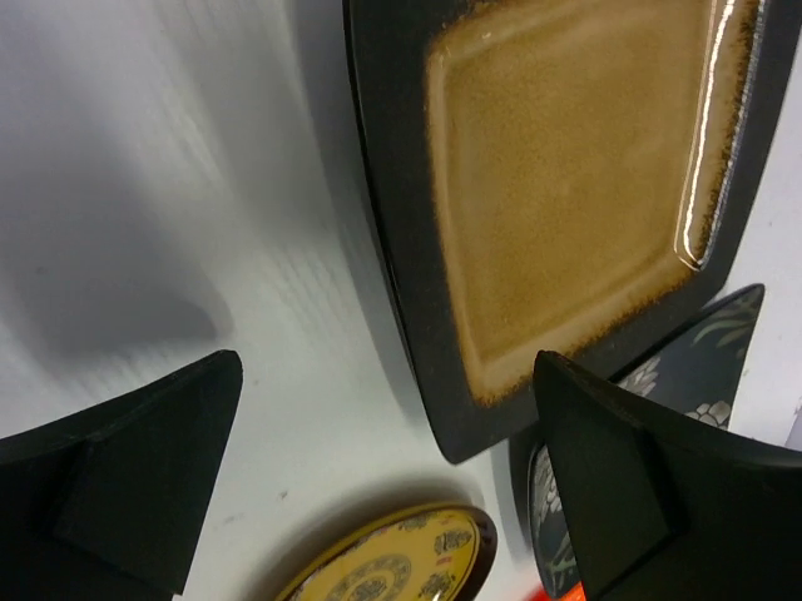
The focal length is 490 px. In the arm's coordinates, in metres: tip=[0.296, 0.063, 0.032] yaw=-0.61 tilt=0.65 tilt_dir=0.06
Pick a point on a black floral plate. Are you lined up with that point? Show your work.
Black floral plate: at (692, 376)
Going straight down, the gripper lands at: (336, 310)
Error right in the picture ≈ 0.246 m
Error up in the picture ≈ -0.114 m
Picture right, in the arm's axes = (cos(yaw), sin(yaw)) = (cos(-0.61), sin(-0.61)) = (0.820, -0.573)
Picture up, in the arm's axes = (-sin(yaw), cos(yaw)) = (0.573, 0.820)
Move = error right · picture right + error up · picture up = 0.246 · (0.820, -0.573) + (-0.114) · (0.573, 0.820) = (0.136, -0.234) m
Goal = tip + move = (0.296, 0.063) + (0.136, -0.234) = (0.432, -0.171) m
Length of the move = √(0.136² + (-0.234)²) = 0.271 m
Lined up (within 0.02 m)? 0.271 ≥ 0.02, so no
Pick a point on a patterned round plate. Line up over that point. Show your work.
Patterned round plate: at (427, 551)
Going straight down, the gripper lands at: (336, 310)
Error right in the picture ≈ 0.042 m
Error up in the picture ≈ -0.167 m
Picture right, in the arm's axes = (cos(yaw), sin(yaw)) = (cos(-0.61), sin(-0.61)) = (0.820, -0.573)
Picture up, in the arm's axes = (-sin(yaw), cos(yaw)) = (0.573, 0.820)
Move = error right · picture right + error up · picture up = 0.042 · (0.820, -0.573) + (-0.167) · (0.573, 0.820) = (-0.061, -0.161) m
Goal = tip + move = (0.296, 0.063) + (-0.061, -0.161) = (0.235, -0.098) m
Length of the move = √((-0.061)² + (-0.161)²) = 0.172 m
Lined up before moving (within 0.02 m)? 0.172 ≥ 0.02, so no
